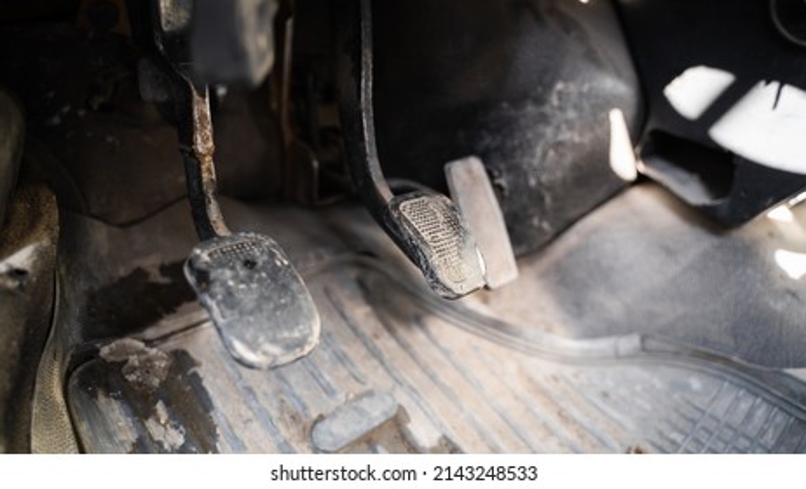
At what distance from the camera does the metal pedal lever at (241, 257) appear?
a) 0.956 meters
b) 0.632 meters
-> b) 0.632 meters
